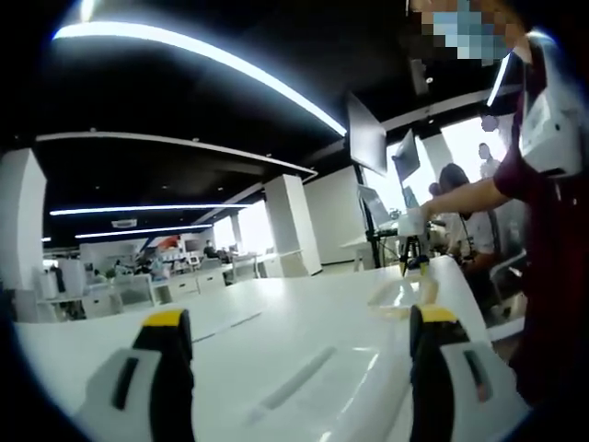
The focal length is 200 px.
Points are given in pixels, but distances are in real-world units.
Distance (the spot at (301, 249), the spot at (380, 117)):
3.60 m
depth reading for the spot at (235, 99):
2.40 m
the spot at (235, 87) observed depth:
2.16 m
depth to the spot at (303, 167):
5.01 m
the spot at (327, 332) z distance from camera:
0.36 m
